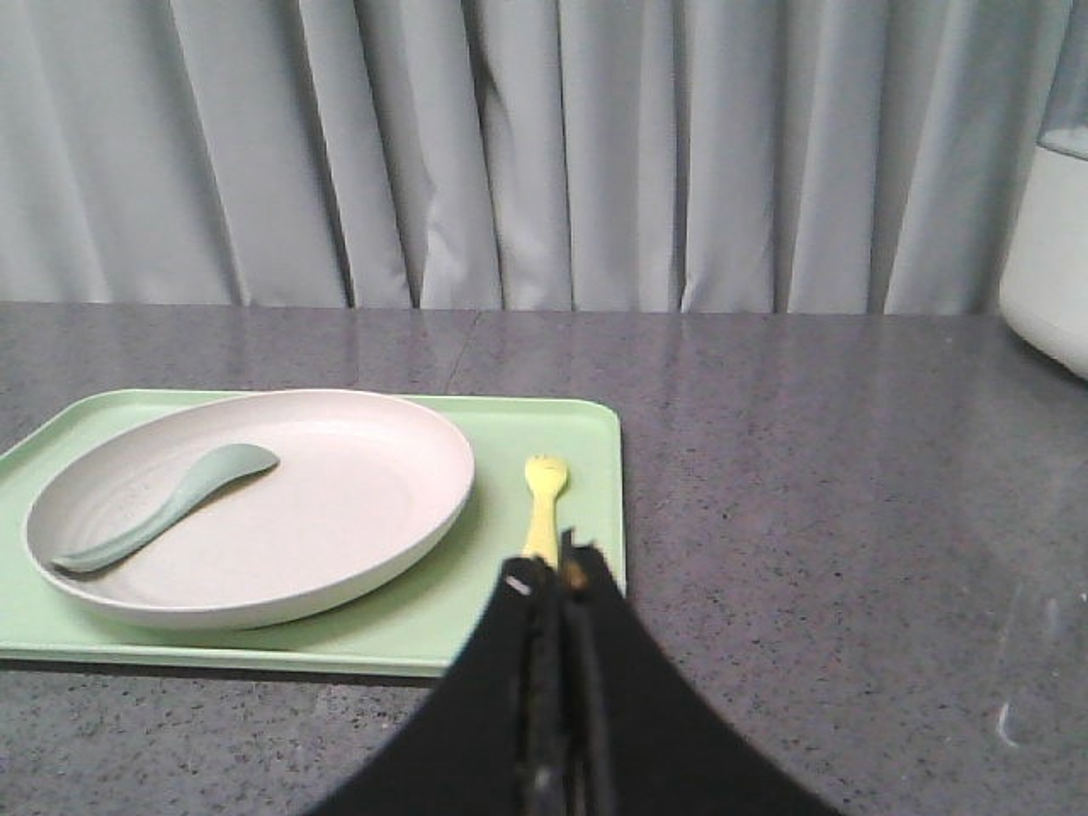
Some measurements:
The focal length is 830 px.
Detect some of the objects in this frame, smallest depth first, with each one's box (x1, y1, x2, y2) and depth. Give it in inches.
- green tray: [0, 389, 626, 677], 15.2 in
- yellow spoon: [522, 456, 568, 568], 19.8 in
- white appliance: [1000, 0, 1088, 377], 24.8 in
- gray curtain: [0, 0, 1069, 313], 30.2 in

